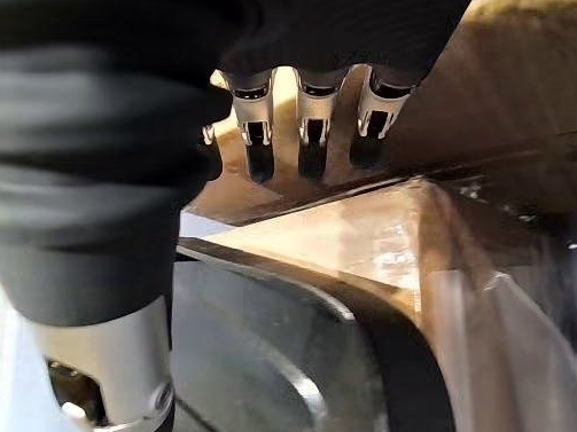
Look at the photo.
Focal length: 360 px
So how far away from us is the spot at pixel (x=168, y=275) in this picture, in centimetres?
About 7.2 centimetres.
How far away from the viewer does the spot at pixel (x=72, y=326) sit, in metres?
It's roughly 0.064 metres from the lens.
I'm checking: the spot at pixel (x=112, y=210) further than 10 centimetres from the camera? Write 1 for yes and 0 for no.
0
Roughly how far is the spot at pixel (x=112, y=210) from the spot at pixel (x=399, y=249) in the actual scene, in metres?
Approximately 0.110 metres.
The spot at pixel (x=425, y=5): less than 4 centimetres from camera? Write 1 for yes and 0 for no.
0
